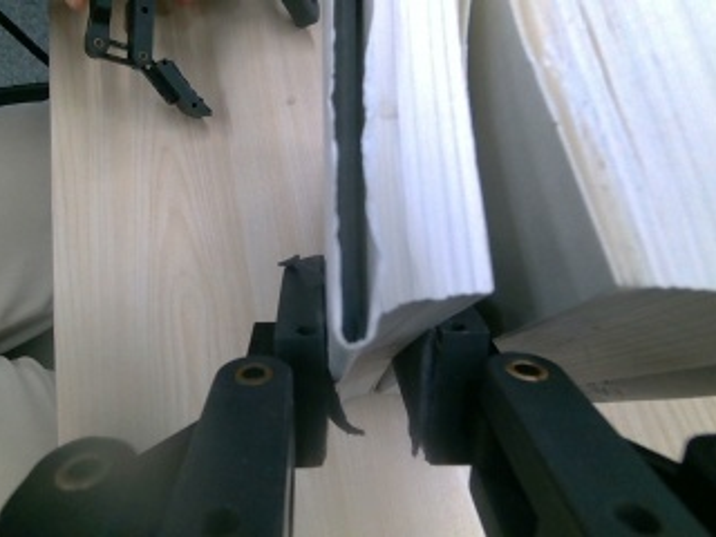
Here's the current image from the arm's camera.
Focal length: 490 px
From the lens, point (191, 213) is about 27.5 centimetres away.
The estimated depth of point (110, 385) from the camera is 24.2 centimetres.
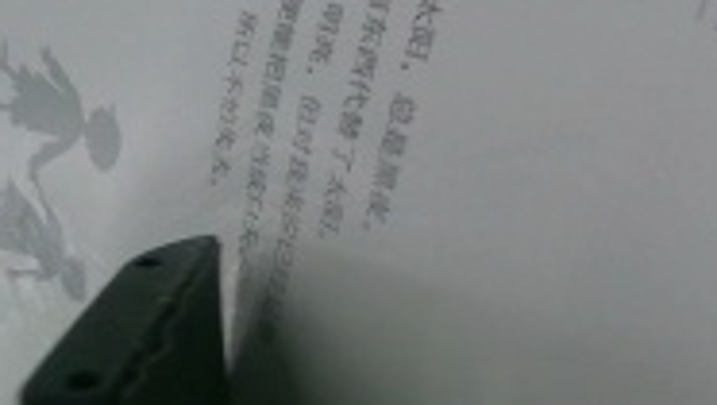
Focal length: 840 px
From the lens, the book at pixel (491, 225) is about 7.9 centimetres away.
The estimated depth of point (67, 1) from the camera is 12.5 centimetres.
